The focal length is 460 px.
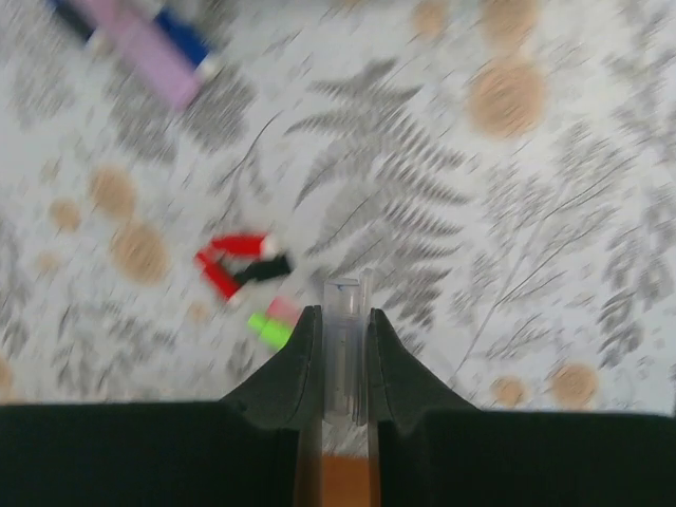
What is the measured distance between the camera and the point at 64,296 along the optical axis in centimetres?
31.4

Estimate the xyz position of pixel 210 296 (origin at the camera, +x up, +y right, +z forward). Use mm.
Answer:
(-28, -82, 296)

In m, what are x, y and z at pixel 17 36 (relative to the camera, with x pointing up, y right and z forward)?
(0.126, -0.186, 0.271)

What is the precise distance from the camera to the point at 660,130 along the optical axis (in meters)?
0.226

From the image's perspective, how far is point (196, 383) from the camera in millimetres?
316

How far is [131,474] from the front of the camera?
0.102 ft

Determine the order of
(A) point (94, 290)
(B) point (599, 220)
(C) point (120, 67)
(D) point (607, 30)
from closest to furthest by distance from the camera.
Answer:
(D) point (607, 30)
(B) point (599, 220)
(C) point (120, 67)
(A) point (94, 290)

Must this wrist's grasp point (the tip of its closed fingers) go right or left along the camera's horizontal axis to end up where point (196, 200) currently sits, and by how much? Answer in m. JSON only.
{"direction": "left", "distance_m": 0.089}

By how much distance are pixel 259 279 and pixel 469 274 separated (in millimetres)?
125

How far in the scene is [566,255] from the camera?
0.824 ft

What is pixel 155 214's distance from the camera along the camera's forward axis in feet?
0.940

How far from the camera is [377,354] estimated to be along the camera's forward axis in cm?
10.1

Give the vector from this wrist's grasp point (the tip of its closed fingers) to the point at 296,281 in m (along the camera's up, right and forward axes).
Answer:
(0.003, -0.029, 0.134)

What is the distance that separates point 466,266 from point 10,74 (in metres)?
0.295

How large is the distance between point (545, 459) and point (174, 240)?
0.932ft

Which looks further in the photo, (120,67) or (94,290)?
(94,290)

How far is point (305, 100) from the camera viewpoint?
253mm

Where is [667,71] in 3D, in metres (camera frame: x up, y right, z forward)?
(0.091, 0.165, 0.219)

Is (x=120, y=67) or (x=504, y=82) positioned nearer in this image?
(x=504, y=82)

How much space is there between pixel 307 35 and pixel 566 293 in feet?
0.670

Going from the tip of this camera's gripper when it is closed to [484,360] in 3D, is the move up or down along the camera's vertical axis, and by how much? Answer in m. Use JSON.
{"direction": "down", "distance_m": 0.046}

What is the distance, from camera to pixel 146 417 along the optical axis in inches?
1.33

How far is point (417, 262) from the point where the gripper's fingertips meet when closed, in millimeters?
126

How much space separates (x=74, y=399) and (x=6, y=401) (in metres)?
0.058

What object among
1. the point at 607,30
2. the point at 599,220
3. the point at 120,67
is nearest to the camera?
the point at 607,30

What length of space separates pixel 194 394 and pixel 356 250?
15.7 cm

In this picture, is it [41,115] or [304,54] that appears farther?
[41,115]
